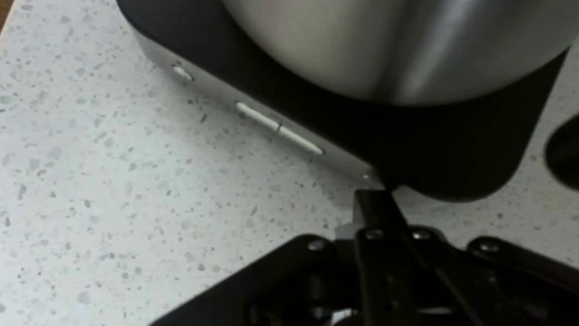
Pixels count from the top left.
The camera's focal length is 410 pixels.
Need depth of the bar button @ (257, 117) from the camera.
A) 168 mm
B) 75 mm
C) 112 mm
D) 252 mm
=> A) 168 mm
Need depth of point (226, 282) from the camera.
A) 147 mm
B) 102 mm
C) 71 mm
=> B) 102 mm
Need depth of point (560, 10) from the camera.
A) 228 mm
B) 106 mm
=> B) 106 mm
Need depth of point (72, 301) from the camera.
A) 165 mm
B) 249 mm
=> A) 165 mm
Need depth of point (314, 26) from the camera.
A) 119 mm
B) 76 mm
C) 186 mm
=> A) 119 mm
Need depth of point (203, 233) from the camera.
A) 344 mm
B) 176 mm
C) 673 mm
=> B) 176 mm
